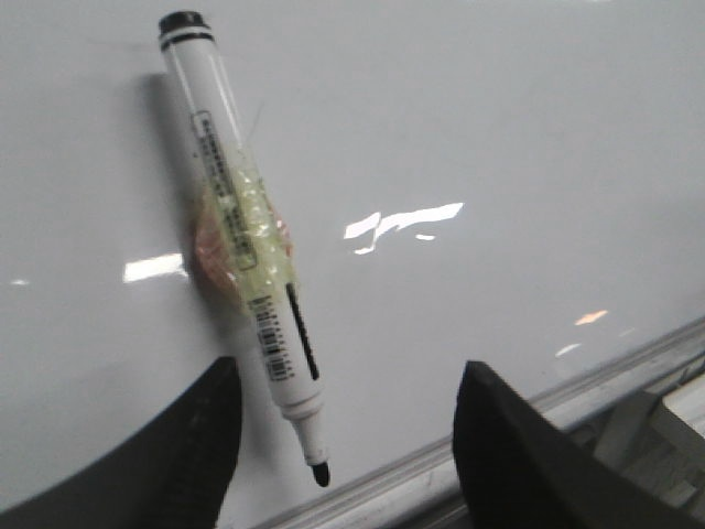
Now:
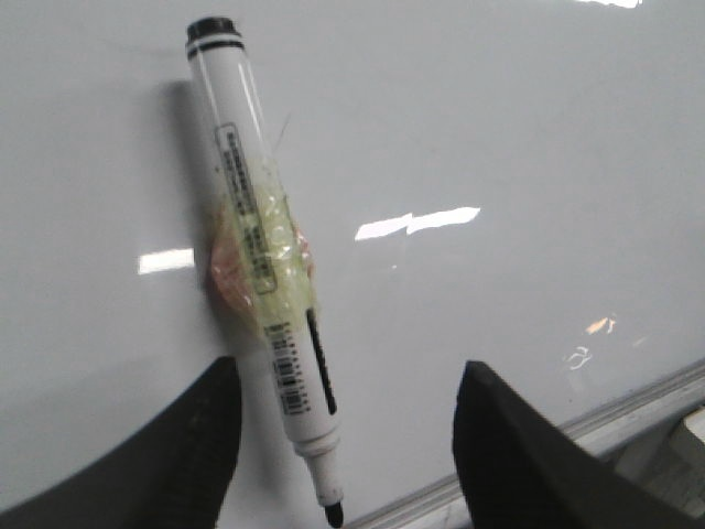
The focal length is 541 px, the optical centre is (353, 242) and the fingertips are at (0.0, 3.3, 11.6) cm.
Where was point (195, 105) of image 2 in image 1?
[171, 95]
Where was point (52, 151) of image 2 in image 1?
[39, 143]
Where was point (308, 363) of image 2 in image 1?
[291, 332]
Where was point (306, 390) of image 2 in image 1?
[290, 357]
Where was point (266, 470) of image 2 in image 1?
[256, 435]
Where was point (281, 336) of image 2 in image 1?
[264, 309]
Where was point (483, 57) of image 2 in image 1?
[450, 51]
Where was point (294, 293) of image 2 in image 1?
[274, 268]
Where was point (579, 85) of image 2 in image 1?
[543, 76]
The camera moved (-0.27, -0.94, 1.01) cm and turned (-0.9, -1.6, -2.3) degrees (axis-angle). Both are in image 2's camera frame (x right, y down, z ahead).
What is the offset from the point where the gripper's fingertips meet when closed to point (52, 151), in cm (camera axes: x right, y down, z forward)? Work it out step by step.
Same point in image 1: (39, 143)
Lens distortion: small
Corrected for the turn = (39, 143) rotated by (0.9, 1.6, 2.3) degrees = (62, 124)
Disparity in y = 124 − 151 = -27 px
Pixels from centre = 124 − 242 = -118 px
Depth = (focal length × move down − pixels from centre × move ahead) / disparity = (541 × (-0.94) − (-118) × 1.01) / (-27) = (-508.54 − (-119.18)) / (-27) = -389.36 / (-27) = 14.4 cm
Right of the camera = (x − centre x) × depth / focal length = (52 − 353) × 14.4 / 541 = -8.0 cm
Down from the camera = (y − centre y) × depth / focal length = (151 − 242) × 14.4 / 541 = -2.4 cm
Offset = (right, down, depth) − fingertips = (-8.0, -2.4, 14.4) − (0.0, 3.3, 11.6) = (-8.0, -5.7, 2.8) cm
Would closing now pinch that exact spot? no
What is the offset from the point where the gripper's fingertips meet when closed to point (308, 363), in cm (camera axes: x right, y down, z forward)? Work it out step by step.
Same point in image 1: (291, 332)
Lens distortion: small
Corrected for the turn = (291, 332) rotated by (0.9, 1.6, 2.3) degrees = (303, 321)
Disparity in y = 321 − 363 = -42 px
Pixels from centre = 321 − 242 = 79 px
Depth = (focal length × move down − pixels from centre × move ahead) / disparity = (541 × (-0.94) − 79 × 1.01) / (-42) = (-508.54 − 79.79) / (-42) = -588.33 / (-42) = 14.0 cm
Right of the camera = (x − centre x) × depth / focal length = (308 − 353) × 14.0 / 541 = -1.2 cm
Down from the camera = (y − centre y) × depth / focal length = (363 − 242) × 14.0 / 541 = 3.1 cm
Offset = (right, down, depth) − fingertips = (-1.2, 3.1, 14.0) − (0.0, 3.3, 11.6) = (-1.2, -0.2, 2.4) cm
Would closing now pinch that exact spot? no
